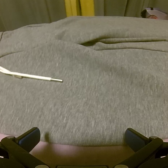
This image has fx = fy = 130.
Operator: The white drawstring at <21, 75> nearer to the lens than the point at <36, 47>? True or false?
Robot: True.
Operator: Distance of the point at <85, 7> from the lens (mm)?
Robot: 985
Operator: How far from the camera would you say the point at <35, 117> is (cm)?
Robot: 18.2
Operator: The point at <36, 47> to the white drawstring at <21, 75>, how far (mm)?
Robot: 84
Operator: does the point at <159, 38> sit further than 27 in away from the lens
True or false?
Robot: False.
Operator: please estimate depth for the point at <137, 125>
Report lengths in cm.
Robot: 16.5
